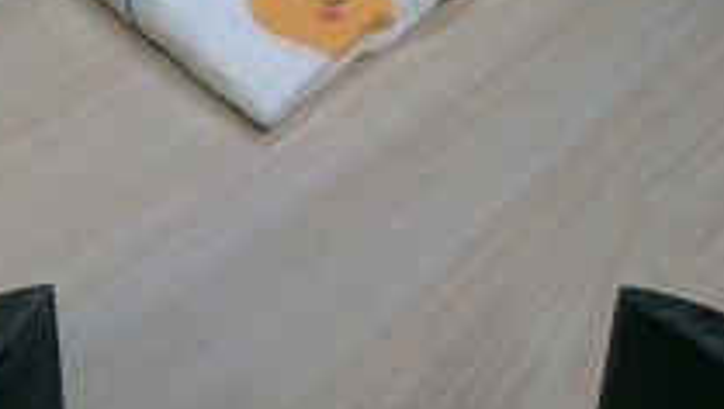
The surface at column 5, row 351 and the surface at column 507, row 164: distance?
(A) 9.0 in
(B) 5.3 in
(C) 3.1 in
B
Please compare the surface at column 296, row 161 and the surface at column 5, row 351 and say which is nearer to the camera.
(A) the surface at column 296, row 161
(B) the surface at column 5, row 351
B
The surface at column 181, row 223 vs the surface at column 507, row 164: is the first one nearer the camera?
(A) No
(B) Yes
B
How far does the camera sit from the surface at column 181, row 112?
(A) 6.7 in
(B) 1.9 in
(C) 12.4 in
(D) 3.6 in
A
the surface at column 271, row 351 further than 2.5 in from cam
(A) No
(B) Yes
B
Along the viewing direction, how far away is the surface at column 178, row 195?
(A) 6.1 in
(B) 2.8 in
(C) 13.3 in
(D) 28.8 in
A
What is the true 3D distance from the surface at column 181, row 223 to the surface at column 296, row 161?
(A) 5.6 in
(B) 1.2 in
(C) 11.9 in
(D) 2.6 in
B
